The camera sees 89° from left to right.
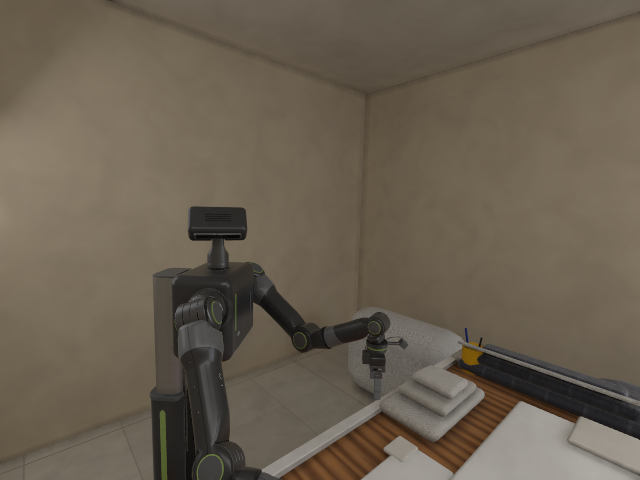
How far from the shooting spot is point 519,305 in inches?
102.05

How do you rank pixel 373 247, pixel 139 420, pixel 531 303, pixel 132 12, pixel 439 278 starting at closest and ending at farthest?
pixel 132 12, pixel 139 420, pixel 531 303, pixel 439 278, pixel 373 247

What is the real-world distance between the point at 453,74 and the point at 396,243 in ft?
5.424

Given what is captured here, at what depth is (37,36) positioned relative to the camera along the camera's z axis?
1830 millimetres

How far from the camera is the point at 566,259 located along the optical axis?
7.694 feet

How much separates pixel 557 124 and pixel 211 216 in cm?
255.9

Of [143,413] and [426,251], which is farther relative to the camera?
[426,251]

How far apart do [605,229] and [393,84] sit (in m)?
2.233

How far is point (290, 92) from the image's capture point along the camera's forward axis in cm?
298.0

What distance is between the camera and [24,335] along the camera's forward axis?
1.925m

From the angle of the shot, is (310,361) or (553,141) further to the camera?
(310,361)

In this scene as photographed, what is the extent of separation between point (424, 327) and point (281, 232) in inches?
59.48

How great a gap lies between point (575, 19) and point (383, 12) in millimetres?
1250

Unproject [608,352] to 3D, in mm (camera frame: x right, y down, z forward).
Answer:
(1959, 764, 2200)

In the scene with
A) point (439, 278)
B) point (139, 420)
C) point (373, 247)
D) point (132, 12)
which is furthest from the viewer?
point (373, 247)

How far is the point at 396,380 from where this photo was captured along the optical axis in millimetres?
2373

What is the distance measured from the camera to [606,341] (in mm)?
2205

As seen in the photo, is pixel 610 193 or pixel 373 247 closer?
pixel 610 193

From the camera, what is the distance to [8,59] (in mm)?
1764

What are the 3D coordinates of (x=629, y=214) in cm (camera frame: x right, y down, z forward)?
(199.1, -16.4, 208.4)

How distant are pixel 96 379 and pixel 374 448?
2.012m

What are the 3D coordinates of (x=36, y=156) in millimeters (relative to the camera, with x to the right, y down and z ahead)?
(-1644, -484, 1879)

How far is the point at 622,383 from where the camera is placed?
1.749 m
